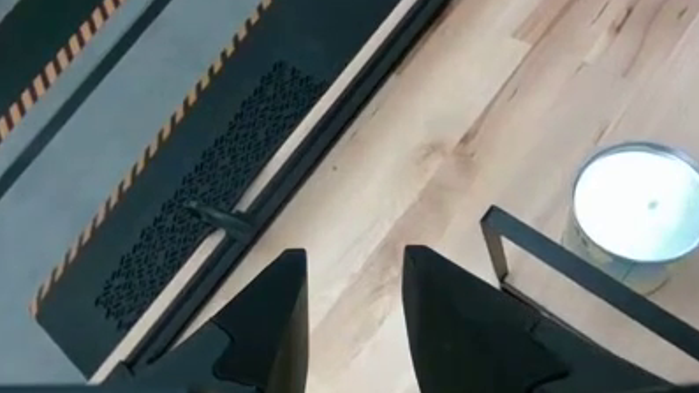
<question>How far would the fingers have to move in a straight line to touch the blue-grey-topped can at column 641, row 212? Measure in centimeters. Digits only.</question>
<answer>25.4</answer>
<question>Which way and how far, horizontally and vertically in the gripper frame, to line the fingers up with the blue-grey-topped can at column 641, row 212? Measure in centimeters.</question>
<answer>right by 16.9 / down by 6.6</answer>
